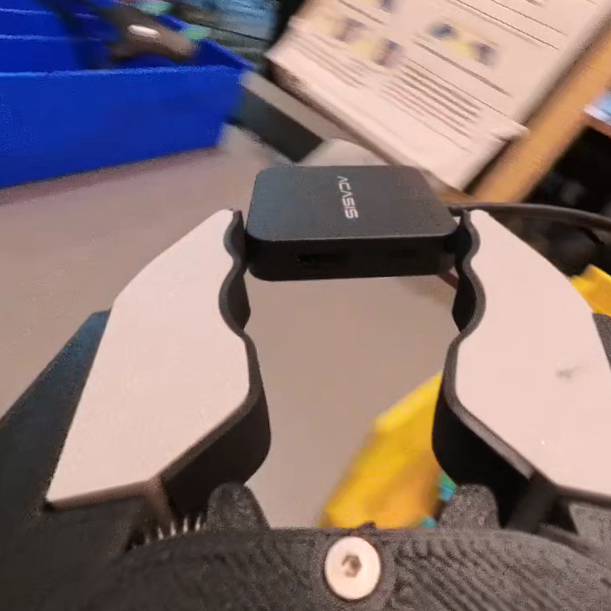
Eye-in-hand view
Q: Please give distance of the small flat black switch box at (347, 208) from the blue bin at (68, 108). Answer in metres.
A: 0.352 m
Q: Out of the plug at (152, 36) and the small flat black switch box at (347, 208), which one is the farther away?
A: The plug
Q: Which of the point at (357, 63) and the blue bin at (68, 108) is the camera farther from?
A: The point at (357, 63)
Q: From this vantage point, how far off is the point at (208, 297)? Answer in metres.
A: 0.097 m
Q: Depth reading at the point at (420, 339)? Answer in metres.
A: 0.405 m
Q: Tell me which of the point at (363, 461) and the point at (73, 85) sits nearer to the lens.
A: The point at (363, 461)
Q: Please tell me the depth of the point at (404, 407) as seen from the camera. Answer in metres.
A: 0.216 m
